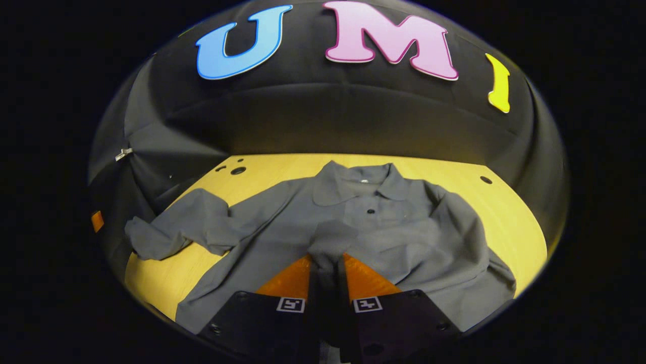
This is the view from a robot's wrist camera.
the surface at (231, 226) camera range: 24 cm
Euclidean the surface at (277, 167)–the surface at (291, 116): 18 cm
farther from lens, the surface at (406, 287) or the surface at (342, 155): The surface at (342, 155)
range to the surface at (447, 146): 41 cm
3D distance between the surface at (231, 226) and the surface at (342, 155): 39 cm
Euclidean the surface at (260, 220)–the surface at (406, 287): 26 cm
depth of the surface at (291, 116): 41 cm
